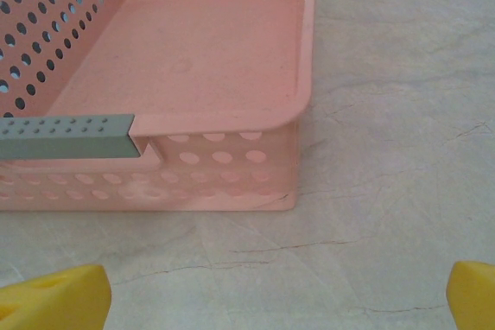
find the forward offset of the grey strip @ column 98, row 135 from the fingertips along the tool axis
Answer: Estimated 4.4 cm.
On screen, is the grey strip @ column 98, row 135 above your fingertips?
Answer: Yes.
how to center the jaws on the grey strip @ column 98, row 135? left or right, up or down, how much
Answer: 6.4 cm left and 2.5 cm up in the gripper's frame.
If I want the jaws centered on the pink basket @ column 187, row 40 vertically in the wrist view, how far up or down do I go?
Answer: You need 2.9 cm up.
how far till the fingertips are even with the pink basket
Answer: I'd say 25.0 cm.
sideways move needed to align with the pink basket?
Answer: Estimate: 8.0 cm left.
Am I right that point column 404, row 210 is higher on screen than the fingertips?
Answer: Yes.
